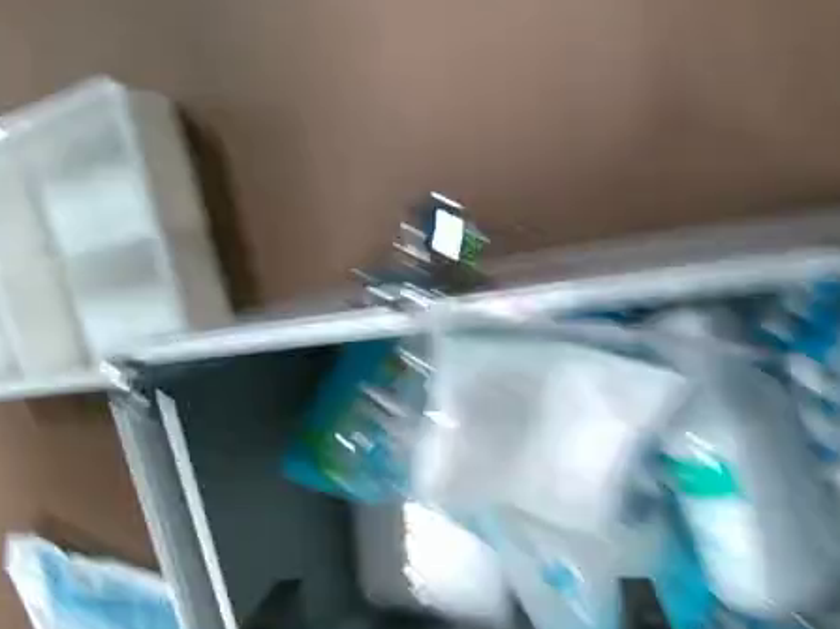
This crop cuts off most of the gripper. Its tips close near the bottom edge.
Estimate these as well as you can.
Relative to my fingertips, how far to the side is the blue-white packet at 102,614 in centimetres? 26.5 cm to the left
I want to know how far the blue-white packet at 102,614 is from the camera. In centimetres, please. Approx. 48.5 cm
